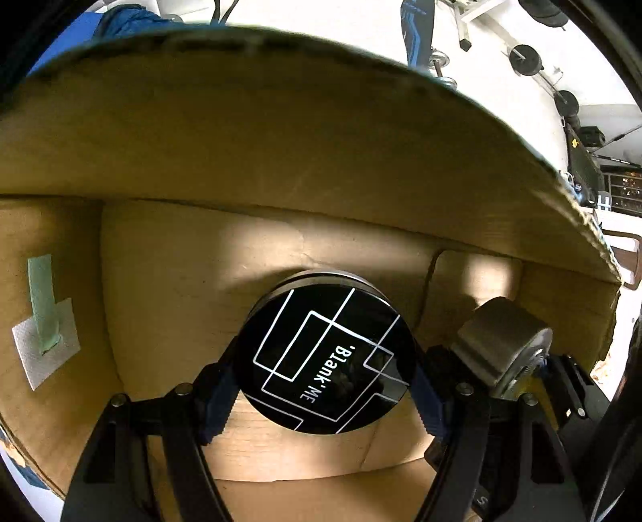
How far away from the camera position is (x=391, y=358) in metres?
0.098

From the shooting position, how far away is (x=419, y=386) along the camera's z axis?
0.296ft

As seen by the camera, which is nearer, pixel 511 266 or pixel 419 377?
pixel 419 377

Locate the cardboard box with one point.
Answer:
(280, 160)

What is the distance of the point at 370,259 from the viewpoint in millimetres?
158

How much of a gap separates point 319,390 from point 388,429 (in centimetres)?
17.0

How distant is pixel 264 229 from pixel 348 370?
88 mm

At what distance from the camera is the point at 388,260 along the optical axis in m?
0.161

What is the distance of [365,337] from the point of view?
0.095 m

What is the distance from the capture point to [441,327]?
18.9cm

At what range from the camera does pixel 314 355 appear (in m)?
0.095

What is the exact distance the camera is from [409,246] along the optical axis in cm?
16.3

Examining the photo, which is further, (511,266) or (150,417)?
(511,266)

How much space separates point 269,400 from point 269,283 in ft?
0.225

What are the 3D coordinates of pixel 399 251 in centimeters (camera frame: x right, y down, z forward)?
(5.1, -1.1, 16.2)

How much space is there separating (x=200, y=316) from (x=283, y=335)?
0.075m

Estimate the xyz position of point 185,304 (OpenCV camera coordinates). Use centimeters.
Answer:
(-8.4, 2.2, 13.4)

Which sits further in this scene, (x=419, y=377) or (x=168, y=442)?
(x=419, y=377)
